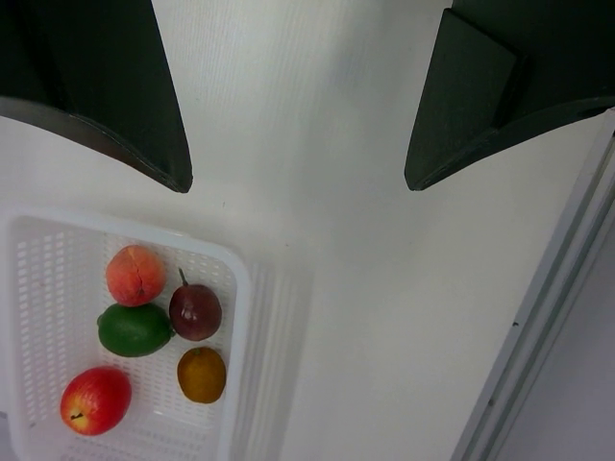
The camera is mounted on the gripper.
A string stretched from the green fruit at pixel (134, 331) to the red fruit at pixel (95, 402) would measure 5 inches.
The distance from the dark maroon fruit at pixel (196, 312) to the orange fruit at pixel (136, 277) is 3 inches.
